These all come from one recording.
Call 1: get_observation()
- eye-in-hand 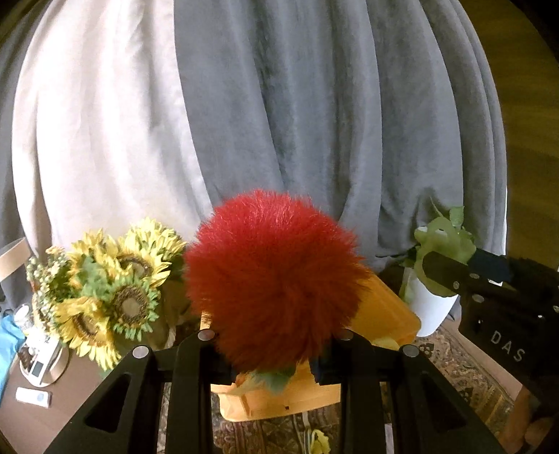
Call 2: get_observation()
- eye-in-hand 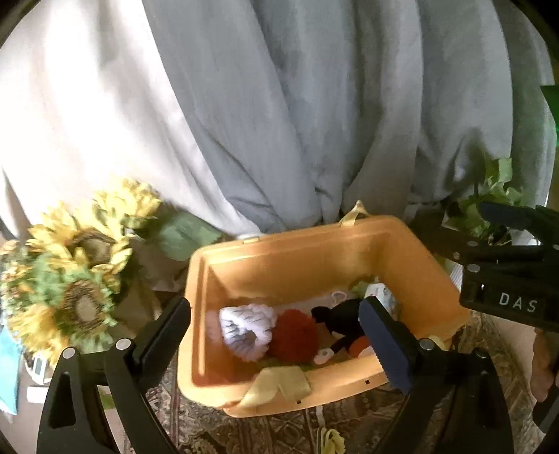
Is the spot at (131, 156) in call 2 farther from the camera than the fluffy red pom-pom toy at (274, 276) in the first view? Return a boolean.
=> True
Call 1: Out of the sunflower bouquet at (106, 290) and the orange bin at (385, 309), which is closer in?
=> The sunflower bouquet
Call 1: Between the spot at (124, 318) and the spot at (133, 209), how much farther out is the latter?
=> 0.166 m
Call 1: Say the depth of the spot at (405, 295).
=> 0.342 m
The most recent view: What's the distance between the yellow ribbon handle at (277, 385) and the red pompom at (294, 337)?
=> 0.119 m
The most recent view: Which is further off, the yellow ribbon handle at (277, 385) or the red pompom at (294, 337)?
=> The red pompom
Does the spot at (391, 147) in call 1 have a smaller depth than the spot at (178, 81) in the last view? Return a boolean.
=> False
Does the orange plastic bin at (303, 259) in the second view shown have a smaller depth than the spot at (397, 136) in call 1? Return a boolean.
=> True
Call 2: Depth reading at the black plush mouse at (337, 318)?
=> 0.269 m
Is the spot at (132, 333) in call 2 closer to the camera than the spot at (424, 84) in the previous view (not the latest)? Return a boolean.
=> True
